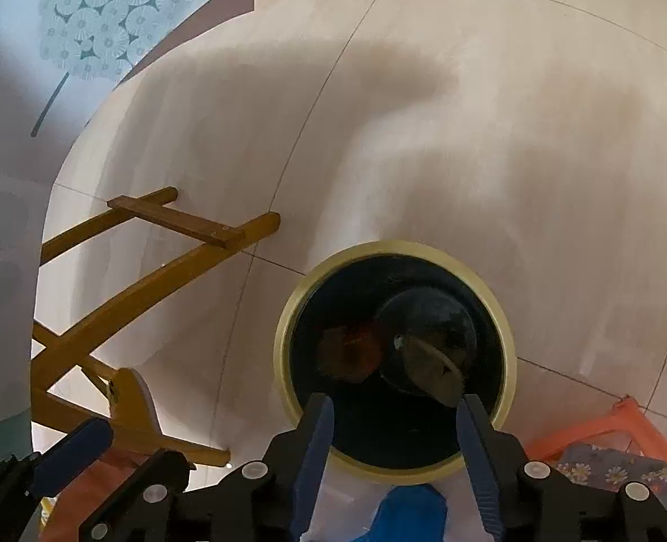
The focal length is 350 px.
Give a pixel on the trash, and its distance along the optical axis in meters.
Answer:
(430, 362), 0.517 meters

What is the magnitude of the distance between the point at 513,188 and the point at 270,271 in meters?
0.469

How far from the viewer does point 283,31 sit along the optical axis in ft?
2.467

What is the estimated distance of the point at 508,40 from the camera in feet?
1.797

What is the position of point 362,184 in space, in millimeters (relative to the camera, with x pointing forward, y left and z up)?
(622, -48, 158)

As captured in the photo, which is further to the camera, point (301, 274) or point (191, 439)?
point (191, 439)

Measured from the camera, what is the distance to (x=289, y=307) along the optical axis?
1.171 feet

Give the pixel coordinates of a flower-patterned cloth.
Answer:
[662, 486]

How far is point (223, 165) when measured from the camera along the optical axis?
2.467 feet

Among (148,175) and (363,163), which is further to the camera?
(148,175)

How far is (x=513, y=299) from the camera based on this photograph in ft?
1.655

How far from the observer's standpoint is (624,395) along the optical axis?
0.406m

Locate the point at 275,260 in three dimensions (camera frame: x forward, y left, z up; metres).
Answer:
(0.673, 0.113, 0.021)

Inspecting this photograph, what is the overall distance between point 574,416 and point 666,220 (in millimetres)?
402

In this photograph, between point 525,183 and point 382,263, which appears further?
point 525,183

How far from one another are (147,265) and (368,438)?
2.389 ft

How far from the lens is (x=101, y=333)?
36.8 cm

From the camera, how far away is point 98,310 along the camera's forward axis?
0.375 m

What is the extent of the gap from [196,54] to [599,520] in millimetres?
1215
